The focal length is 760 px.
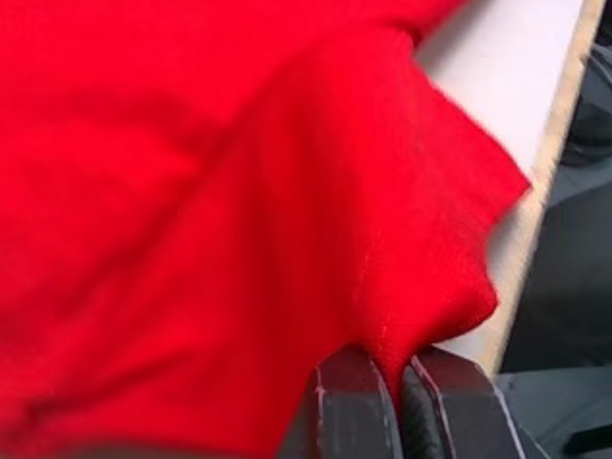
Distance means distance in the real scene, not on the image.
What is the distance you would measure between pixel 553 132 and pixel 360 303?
14.2 centimetres

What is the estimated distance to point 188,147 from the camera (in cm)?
15.6

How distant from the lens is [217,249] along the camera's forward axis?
0.438 ft

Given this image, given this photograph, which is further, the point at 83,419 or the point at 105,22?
the point at 105,22

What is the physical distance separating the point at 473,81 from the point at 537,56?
25 mm

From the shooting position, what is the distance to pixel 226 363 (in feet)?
0.399

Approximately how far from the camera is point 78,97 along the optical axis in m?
0.162

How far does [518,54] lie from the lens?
0.229 metres

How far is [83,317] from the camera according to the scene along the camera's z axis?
0.432 ft

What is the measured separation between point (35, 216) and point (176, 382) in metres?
0.046

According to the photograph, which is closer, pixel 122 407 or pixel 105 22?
pixel 122 407

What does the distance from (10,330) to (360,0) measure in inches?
4.56

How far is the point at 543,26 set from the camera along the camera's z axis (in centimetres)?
23.9

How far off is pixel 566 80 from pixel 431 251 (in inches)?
5.98

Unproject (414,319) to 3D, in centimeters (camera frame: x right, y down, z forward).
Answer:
(1.2, 1.0, 8.6)

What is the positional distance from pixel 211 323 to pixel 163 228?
25 millimetres

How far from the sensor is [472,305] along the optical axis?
3.62 inches

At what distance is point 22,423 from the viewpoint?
0.124 meters

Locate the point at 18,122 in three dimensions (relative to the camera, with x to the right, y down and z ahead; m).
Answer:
(-0.059, -0.022, 0.157)

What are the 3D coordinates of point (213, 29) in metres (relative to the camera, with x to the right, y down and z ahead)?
(-0.021, -0.045, 0.178)
